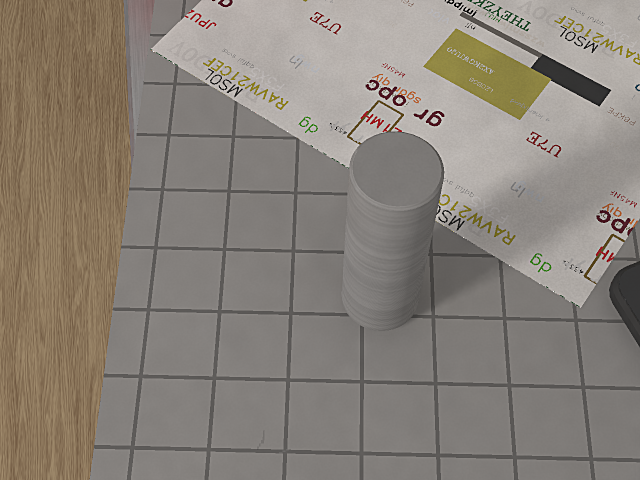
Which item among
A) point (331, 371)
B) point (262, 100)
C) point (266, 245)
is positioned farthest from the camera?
point (262, 100)

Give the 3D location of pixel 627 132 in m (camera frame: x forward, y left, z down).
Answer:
(0.424, -0.127, -0.044)

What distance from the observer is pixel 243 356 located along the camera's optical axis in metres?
0.37

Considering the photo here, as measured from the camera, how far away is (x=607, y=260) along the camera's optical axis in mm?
395

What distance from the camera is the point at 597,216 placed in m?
0.40

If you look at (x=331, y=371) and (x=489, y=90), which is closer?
(x=331, y=371)

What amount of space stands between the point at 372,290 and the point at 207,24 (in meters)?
0.16

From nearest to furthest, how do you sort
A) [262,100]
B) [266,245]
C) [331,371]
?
1. [331,371]
2. [266,245]
3. [262,100]

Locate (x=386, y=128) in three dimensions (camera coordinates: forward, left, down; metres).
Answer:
(0.424, -0.027, -0.046)

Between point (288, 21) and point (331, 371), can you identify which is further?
point (288, 21)

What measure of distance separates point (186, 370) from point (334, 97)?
0.13 meters

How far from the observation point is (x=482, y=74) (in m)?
0.44

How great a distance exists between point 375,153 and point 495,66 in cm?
14.8

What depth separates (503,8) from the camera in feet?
1.50

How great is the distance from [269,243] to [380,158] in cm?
9.6

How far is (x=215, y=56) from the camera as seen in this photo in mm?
442

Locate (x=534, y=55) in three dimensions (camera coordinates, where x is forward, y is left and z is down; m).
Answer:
(0.444, -0.092, -0.080)

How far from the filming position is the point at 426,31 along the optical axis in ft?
1.48

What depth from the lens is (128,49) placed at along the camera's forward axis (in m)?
0.45

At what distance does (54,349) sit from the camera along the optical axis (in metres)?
1.32

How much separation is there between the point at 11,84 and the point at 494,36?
1.22m

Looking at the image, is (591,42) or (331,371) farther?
(591,42)

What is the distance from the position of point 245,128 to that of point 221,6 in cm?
6.7
